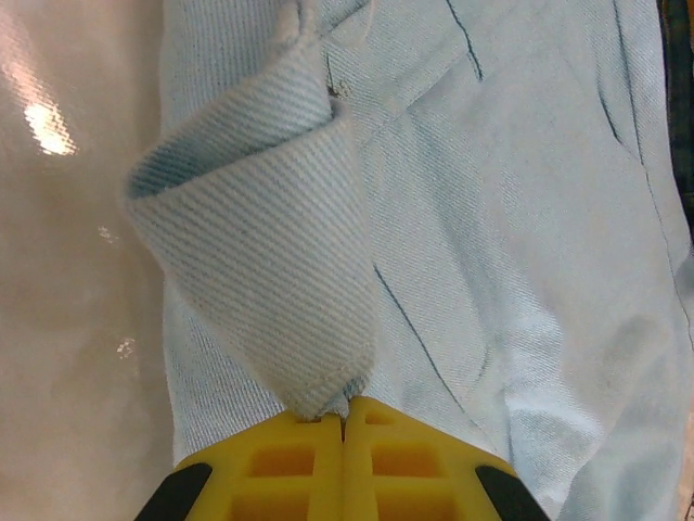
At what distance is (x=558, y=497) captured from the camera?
0.849ft

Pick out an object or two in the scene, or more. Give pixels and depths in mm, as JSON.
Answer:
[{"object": "desk", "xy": [65, 271], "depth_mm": 124}, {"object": "trousers", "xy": [521, 217], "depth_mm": 228}]

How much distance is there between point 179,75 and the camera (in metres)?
0.12

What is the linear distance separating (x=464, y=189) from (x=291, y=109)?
13.6cm

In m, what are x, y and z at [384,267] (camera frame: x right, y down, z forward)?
(0.019, 0.001, 0.183)

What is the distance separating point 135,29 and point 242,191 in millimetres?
83

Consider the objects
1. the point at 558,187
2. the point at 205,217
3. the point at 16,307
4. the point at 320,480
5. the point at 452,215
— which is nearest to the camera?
the point at 320,480

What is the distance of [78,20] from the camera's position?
4.65 inches

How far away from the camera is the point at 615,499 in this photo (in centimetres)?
35.5

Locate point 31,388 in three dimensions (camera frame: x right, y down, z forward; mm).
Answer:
(-90, 36, 123)

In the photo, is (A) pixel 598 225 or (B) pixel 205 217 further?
(A) pixel 598 225

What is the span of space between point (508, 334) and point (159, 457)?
0.590ft

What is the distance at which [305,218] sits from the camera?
0.277 feet

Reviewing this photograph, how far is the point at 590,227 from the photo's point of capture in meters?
0.27

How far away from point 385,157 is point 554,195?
12.7cm

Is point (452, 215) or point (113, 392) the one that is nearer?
point (113, 392)

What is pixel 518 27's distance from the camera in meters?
0.21

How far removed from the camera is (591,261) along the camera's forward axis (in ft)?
0.90
